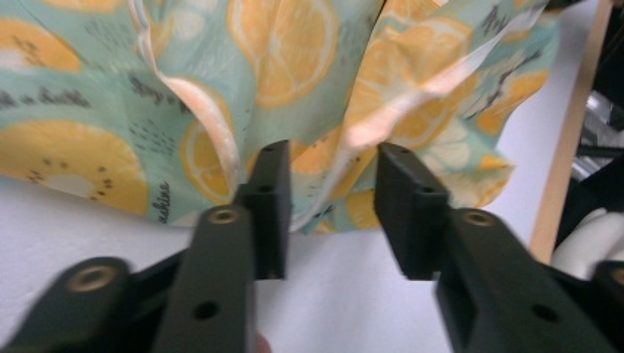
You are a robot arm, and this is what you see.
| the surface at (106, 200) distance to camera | 11.0 cm |
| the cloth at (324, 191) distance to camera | 12.3 cm |
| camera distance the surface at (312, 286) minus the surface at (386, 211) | 3.6 cm |
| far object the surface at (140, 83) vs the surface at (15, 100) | the surface at (140, 83) |
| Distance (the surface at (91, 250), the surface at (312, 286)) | 8.4 cm |
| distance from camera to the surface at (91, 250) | 11.4 cm |
